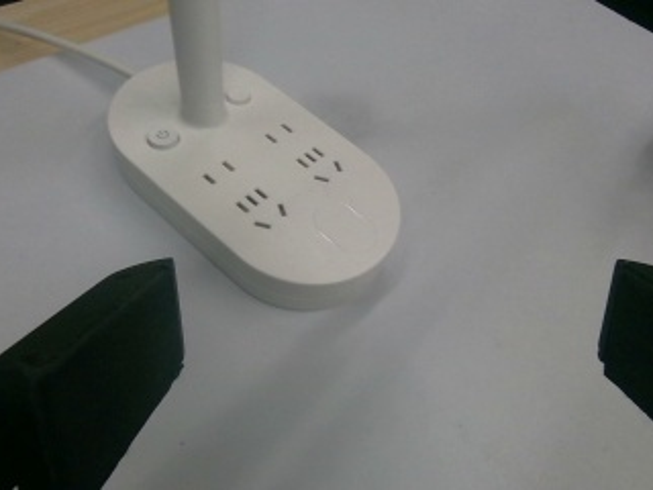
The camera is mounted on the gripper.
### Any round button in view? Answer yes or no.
Yes.

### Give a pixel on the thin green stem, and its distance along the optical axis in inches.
Not in this picture.

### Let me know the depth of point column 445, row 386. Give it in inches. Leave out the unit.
8.7

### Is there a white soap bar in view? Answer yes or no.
No.

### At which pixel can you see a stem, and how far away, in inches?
column 196, row 62, 8.3 in

